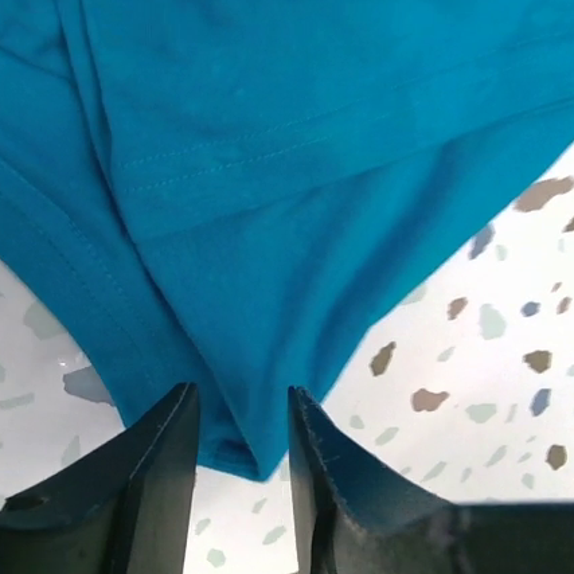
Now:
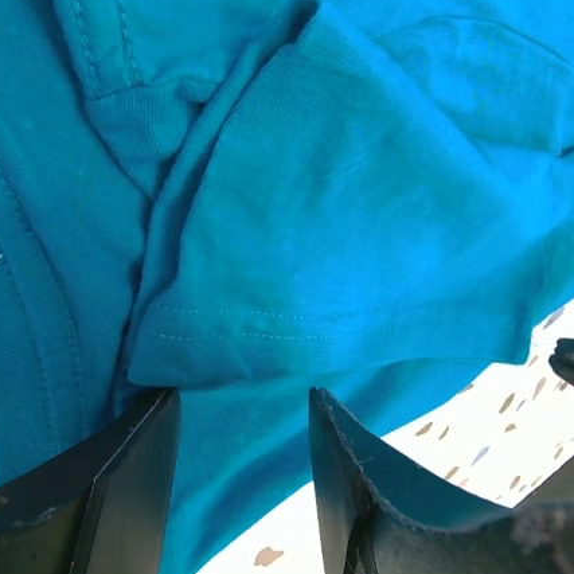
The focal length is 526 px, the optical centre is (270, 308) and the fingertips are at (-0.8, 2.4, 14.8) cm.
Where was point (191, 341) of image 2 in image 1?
[161, 186]
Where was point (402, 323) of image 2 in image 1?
[422, 97]
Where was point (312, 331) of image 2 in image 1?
[293, 139]
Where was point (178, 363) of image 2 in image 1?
[164, 211]
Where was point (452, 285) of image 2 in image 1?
[482, 31]
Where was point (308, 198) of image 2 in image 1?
[202, 11]
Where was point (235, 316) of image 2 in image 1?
[198, 153]
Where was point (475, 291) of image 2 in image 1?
[523, 23]
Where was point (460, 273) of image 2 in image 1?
[488, 13]
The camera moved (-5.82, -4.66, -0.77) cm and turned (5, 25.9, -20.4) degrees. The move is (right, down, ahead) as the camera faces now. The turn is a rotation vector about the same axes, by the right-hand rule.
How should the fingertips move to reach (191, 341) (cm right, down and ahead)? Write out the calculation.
In image 1: (161, 186)
Lens distortion: small
Without the rotation = (161, 186) rotated by (-5, -25.9, 20.4) degrees = (-66, 131)
Parallax in x = -66 - 191 = -257 px
Pixels from centre = -66 - 270 = -336 px
Depth = (focal length · move right - pixels from centre · move ahead) / parallax = (526 · (-5.82) - (-336) · (-0.77)) / (-257) = (-3061.32 - 258.72) / (-257) = -3320.04 / (-257) = 12.9 cm
Right of the camera = (x - centre x) · depth / focal length = (191 - 270) · 12.9 / 526 = -1.9 cm
Down from the camera = (y - centre y) · depth / focal length = (341 - 308) · 12.9 / 526 = 0.8 cm
Offset = (right, down, depth) - fingertips = (-1.9, 0.8, 12.9) - (-0.8, 2.4, 14.8) = (-1.1, -1.6, -1.9) cm
Would the fingertips close on that exact spot? no
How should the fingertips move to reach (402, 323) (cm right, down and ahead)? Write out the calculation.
In image 1: (422, 97)
Lens distortion: small
Without the rotation = (422, 97) rotated by (-5, -25.9, 20.4) degrees = (235, 178)
Parallax in x = 235 - 402 = -167 px
Pixels from centre = 235 - 270 = -35 px
Depth = (focal length · move right - pixels from centre · move ahead) / parallax = (526 · (-5.82) - (-35) · (-0.77)) / (-167) = (-3061.32 - 26.95) / (-167) = -3088.27 / (-167) = 18.5 cm
Right of the camera = (x - centre x) · depth / focal length = (402 - 270) · 18.5 / 526 = 4.6 cm
Down from the camera = (y - centre y) · depth / focal length = (323 - 308) · 18.5 / 526 = 0.5 cm
Offset = (right, down, depth) - fingertips = (4.6, 0.5, 18.5) - (-0.8, 2.4, 14.8) = (5.4, -1.9, 3.7) cm
Would the fingertips close on that exact spot? no
